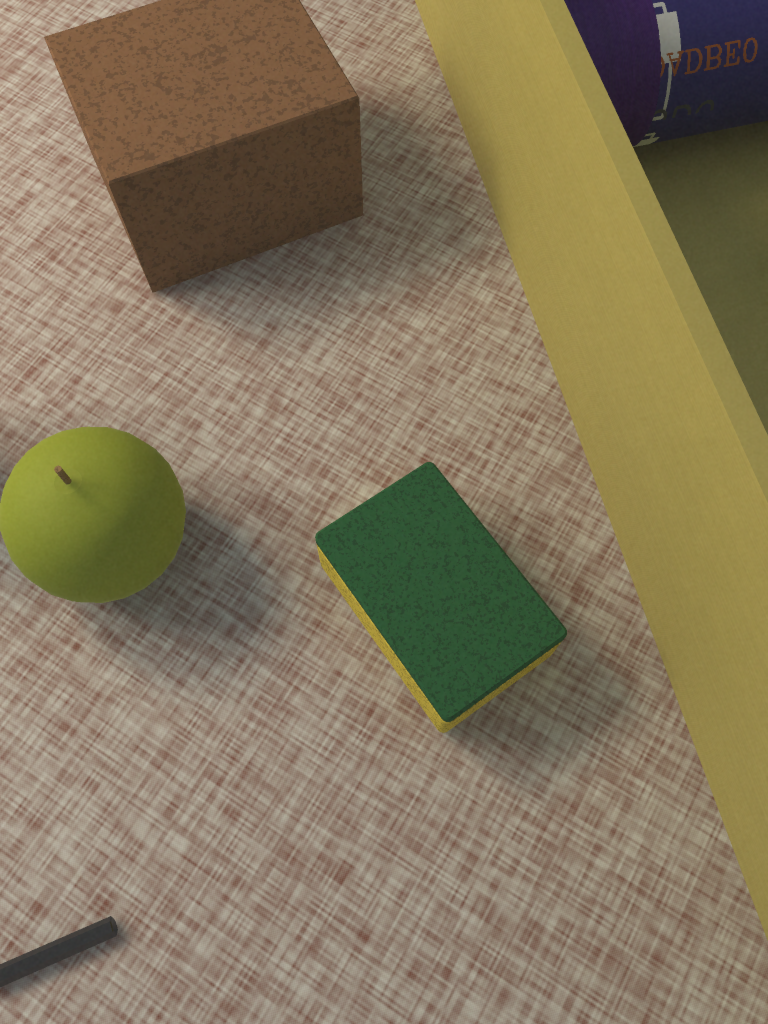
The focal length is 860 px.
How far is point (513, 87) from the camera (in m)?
0.36
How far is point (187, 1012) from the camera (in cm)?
29.8
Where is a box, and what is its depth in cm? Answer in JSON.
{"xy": [214, 128], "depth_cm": 35.5}
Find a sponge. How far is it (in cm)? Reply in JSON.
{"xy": [438, 595], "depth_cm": 31.9}
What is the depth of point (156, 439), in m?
0.38
